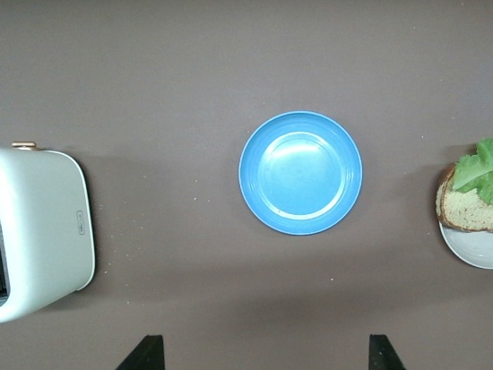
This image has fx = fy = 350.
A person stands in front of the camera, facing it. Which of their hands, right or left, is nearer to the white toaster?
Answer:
right
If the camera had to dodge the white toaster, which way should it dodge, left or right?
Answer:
right
